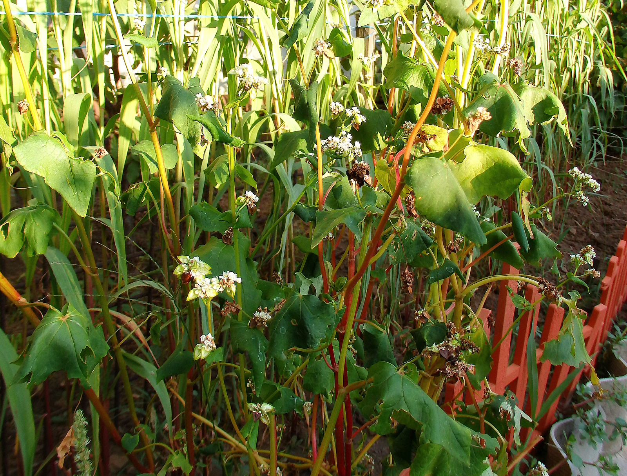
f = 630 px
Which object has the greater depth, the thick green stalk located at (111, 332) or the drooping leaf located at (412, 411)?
The thick green stalk

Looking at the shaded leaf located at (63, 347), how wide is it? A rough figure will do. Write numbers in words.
Three inches

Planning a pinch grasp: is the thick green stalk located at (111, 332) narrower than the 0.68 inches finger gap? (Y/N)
Y

